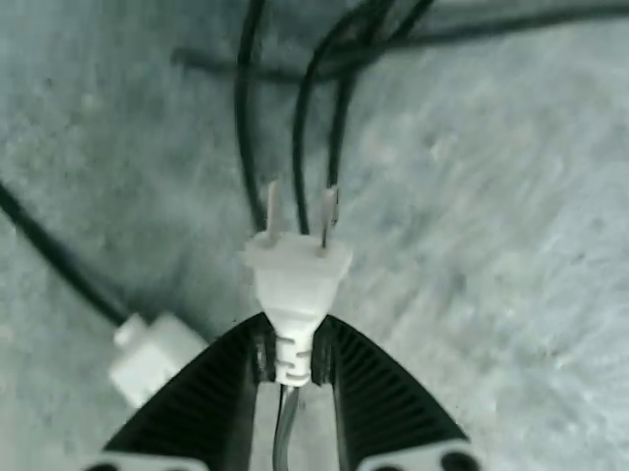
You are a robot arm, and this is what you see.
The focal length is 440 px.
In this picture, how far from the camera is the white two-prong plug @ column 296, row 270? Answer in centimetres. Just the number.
10.2

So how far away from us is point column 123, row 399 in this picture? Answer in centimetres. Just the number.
18.8

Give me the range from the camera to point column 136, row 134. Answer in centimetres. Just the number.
15.1

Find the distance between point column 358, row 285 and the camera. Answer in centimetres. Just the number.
17.1

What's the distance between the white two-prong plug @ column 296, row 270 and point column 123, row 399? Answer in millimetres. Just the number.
132

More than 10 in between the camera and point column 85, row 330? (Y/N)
N

